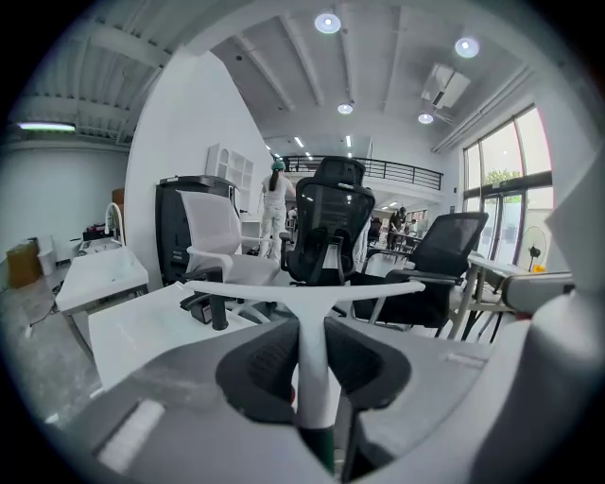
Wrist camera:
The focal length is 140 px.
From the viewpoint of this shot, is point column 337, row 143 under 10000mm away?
Yes
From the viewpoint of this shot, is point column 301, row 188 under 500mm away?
No
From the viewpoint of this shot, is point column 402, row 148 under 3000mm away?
No
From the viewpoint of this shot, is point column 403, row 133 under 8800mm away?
Yes
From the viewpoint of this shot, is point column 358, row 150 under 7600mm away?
Yes
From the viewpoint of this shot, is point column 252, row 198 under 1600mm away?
No
